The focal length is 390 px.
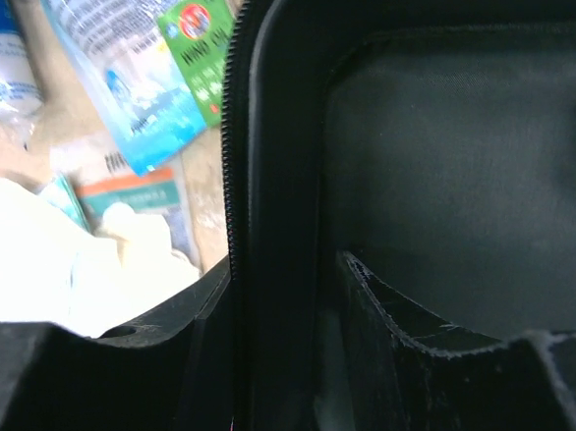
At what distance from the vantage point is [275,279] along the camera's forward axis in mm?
128

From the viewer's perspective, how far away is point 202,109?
0.185 meters

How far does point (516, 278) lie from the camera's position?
149mm

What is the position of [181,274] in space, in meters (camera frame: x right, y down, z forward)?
(-0.060, 0.033, 0.218)

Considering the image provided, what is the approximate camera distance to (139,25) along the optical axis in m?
0.197

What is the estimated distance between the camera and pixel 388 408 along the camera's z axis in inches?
2.62

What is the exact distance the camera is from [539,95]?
0.135 metres

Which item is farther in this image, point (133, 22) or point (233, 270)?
point (133, 22)

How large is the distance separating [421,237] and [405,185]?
0.072 feet

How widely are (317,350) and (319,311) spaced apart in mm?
17

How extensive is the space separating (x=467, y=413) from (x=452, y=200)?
117 mm

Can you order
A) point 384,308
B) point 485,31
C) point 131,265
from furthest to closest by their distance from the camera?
point 131,265 > point 485,31 > point 384,308

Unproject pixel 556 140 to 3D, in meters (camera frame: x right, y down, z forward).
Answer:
(0.098, -0.027, 0.137)

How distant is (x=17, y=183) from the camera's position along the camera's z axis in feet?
0.836

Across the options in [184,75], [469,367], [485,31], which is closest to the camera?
[469,367]

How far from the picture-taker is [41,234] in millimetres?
226

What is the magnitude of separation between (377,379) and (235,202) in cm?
6.1

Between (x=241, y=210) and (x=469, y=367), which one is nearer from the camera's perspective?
(x=469, y=367)

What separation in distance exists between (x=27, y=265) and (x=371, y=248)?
0.200 m

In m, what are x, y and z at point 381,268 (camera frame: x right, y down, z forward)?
(0.039, 0.022, 0.159)

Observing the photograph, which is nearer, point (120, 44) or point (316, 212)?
point (316, 212)

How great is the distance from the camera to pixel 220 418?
9.1 cm

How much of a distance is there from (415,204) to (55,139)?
21.6 centimetres
